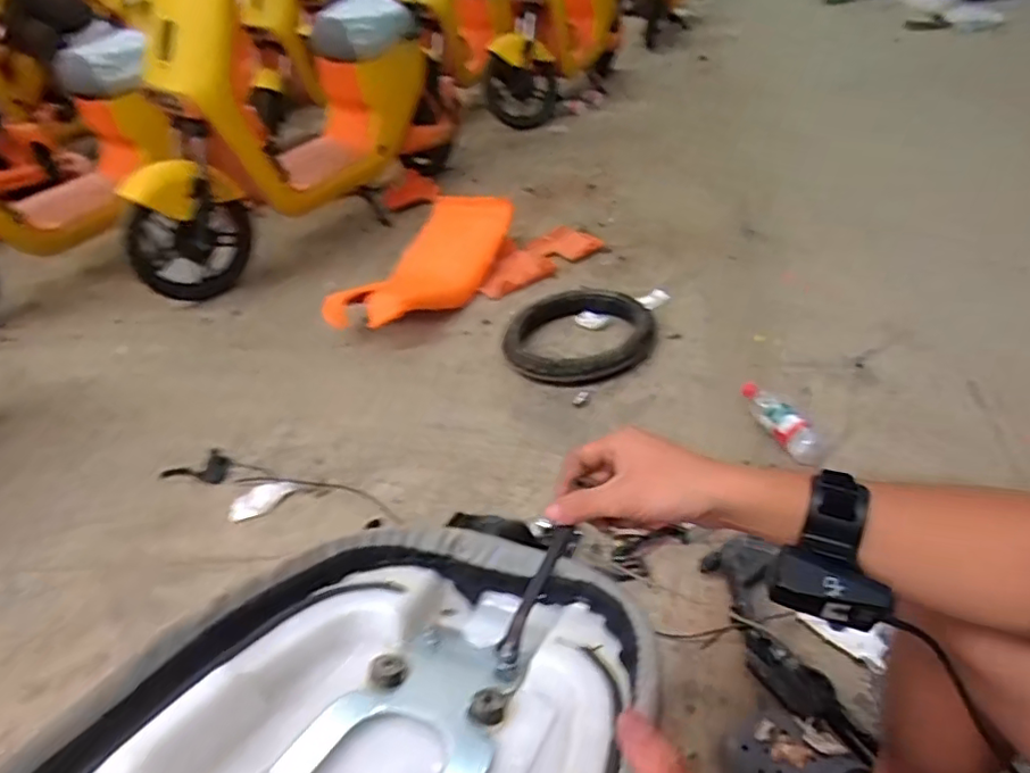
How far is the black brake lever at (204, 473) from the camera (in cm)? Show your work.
Edges: (160, 478), (222, 450)
Actual size ≈ 14.2 cm
Size in pixels = √((222 − 160)² + (478 − 450)²) = 68 px
Focal length ≈ 640 px
Distance = focal length × actual size / size in pixels = 640 × 14.2 / 68 = 133.6 cm
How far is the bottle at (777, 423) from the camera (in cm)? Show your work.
Edges: (744, 383), (820, 459)
Actual size ≈ 20.7 cm
Size in pixels = √((820 − 744)² + (459 − 383)²) = 107 px
Distance = focal length × actual size / size in pixels = 640 × 20.7 / 107 = 123.8 cm
